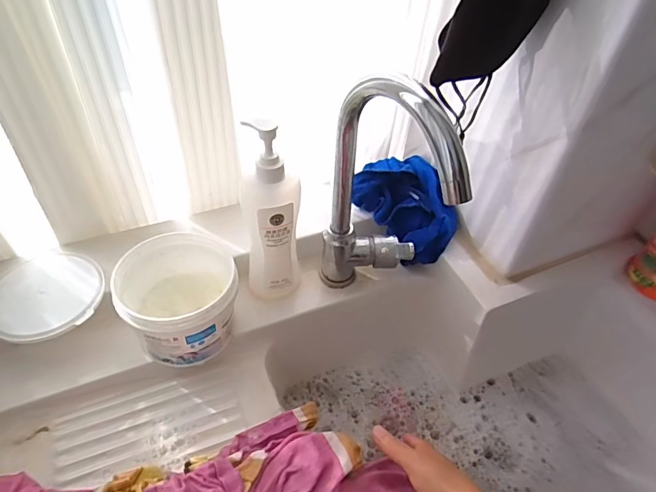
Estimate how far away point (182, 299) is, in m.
0.494
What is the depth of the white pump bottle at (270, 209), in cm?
53.4
